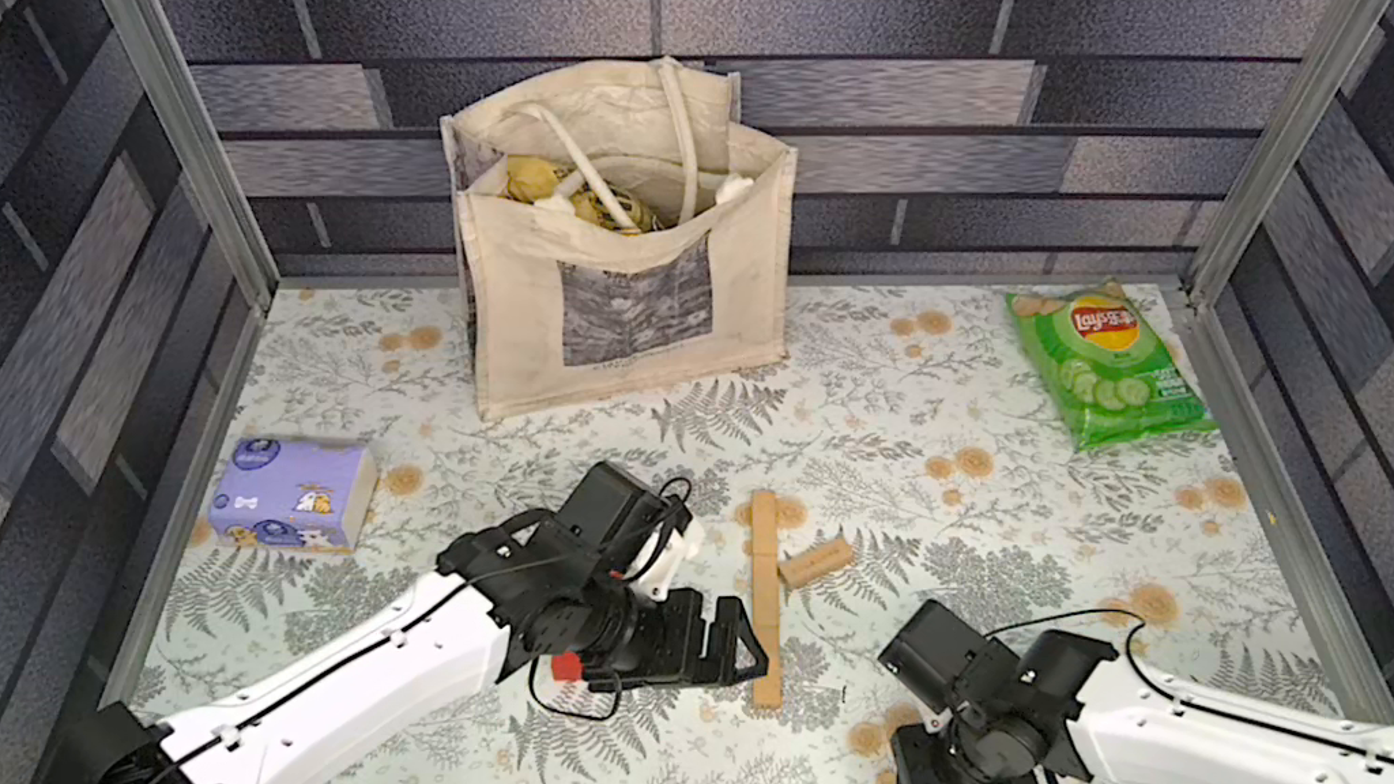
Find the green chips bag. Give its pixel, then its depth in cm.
(1097, 355), 107.0 cm
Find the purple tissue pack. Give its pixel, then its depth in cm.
(270, 493), 97.3 cm
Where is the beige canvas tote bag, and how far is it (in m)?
(614, 218), 0.958 m
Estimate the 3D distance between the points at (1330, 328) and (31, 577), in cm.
126.9
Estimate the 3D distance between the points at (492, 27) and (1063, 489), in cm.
76.7
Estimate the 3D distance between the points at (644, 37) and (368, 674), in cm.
73.1
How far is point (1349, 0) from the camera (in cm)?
95.5
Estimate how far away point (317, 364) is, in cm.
116.1
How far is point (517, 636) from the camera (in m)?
0.576
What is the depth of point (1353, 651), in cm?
98.3
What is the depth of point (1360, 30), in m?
0.981
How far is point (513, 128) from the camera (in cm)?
101.1
